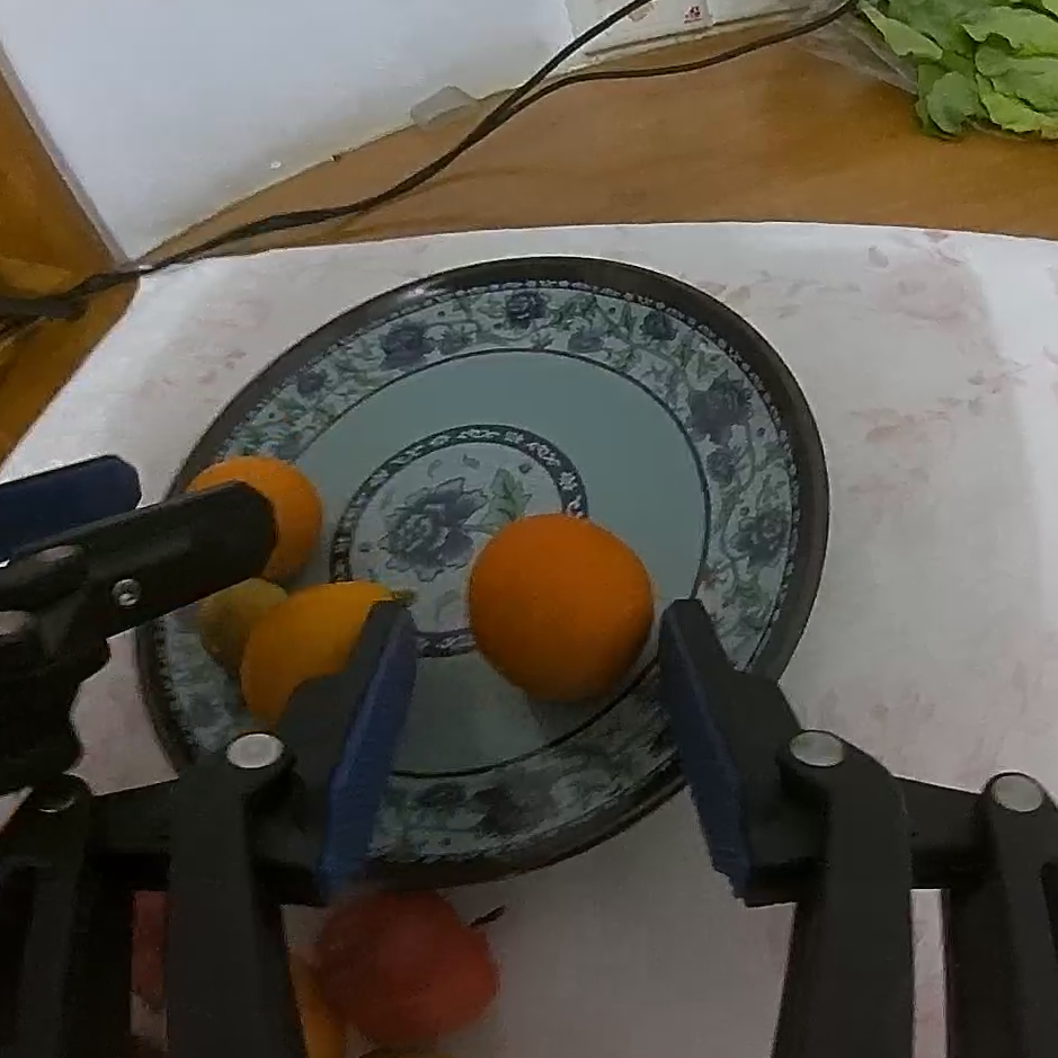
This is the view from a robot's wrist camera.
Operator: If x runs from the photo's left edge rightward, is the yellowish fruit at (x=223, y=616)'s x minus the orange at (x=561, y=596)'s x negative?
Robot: yes
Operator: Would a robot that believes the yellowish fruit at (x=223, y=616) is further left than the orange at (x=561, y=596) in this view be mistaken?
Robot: no
